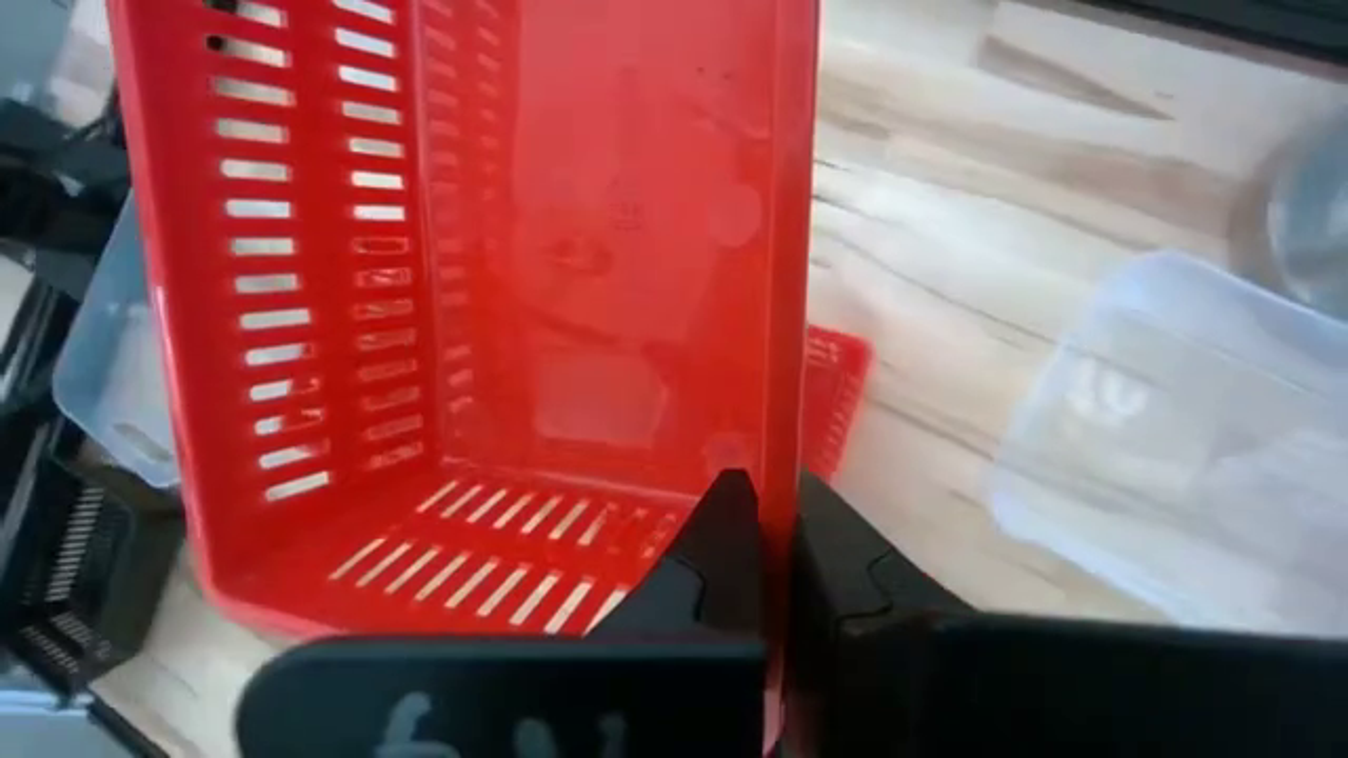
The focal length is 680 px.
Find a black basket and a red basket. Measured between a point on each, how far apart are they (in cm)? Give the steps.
Black basket: at (91, 529), depth ≈ 54.8 cm
Red basket: at (474, 188), depth ≈ 18.1 cm
Gap across the image ≈ 45.4 cm
Depth gap = 54.8 - 18.1 = 36.7 cm
Straight-line distance = √(gap across the image² + depth gap²) = √(45.4² + 36.7²) = 58.4 cm
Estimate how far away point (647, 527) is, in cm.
16.9
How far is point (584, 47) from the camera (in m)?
0.168
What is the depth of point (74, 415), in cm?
56.3
